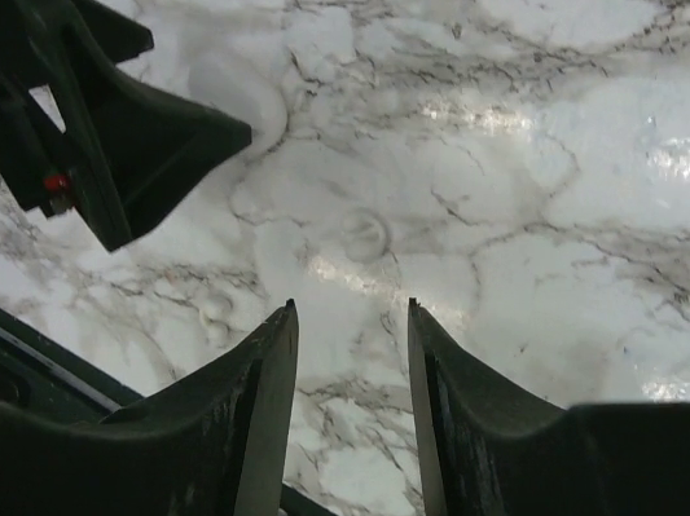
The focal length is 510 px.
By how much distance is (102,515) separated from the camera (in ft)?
0.16

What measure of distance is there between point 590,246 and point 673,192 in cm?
4.0

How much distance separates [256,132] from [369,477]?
20.9 cm

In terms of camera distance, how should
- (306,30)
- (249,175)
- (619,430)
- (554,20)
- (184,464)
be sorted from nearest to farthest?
(619,430) → (184,464) → (554,20) → (306,30) → (249,175)

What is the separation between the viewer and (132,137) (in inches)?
7.59

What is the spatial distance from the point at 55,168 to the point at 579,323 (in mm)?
231

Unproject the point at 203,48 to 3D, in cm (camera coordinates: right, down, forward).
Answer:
(-8.5, -12.7, 30.9)

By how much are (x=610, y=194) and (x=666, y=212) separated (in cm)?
2.4

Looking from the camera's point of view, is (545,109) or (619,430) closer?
(619,430)

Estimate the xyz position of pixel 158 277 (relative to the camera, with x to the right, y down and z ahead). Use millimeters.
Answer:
(-124, 13, 345)

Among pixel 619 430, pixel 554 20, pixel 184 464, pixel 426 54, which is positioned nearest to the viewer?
pixel 619 430

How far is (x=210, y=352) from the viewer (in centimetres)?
33.1

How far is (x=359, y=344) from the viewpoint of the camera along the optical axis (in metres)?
0.28

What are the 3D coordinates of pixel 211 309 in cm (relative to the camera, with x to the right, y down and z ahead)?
(-8.4, 3.3, 32.6)

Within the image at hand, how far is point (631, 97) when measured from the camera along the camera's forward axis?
211 mm

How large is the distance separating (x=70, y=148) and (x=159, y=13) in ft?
0.62

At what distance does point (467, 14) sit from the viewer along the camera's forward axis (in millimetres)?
238

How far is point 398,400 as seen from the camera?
0.28m

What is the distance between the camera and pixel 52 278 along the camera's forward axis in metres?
0.39

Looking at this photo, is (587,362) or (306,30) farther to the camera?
(306,30)

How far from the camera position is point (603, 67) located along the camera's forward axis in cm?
21.4

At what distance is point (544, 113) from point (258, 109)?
15.8 cm

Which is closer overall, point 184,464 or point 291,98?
point 184,464
